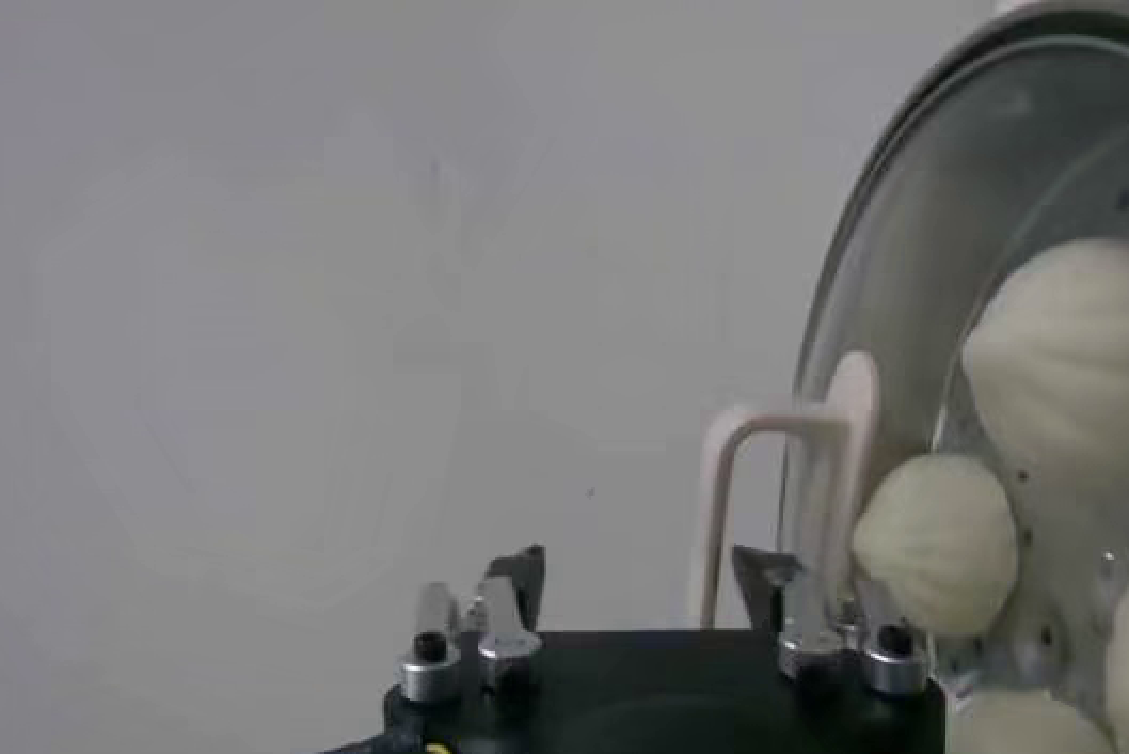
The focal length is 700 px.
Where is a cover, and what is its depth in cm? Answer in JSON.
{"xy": [901, 278], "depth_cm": 30.1}
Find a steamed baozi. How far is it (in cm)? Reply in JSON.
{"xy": [1093, 364], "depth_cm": 19.1}
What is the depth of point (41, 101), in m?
0.511
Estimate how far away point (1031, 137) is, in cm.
23.6
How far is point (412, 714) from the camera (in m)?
0.145
